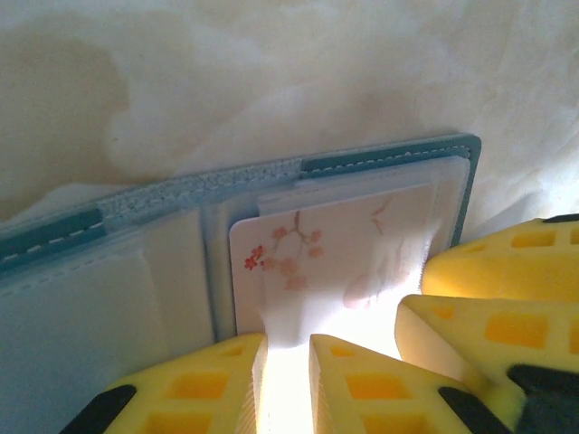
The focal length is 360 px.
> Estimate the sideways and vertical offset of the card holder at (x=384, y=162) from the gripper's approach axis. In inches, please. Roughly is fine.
Right: 1 in, then up: 2 in.
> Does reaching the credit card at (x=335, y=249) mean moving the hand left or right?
Right.
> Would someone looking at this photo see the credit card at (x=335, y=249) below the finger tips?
No.
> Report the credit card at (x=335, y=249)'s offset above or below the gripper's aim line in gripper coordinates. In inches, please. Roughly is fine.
Up: 1 in.
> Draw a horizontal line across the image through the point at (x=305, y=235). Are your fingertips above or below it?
Below.
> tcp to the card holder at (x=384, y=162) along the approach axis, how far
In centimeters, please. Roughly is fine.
Roughly 2 cm.
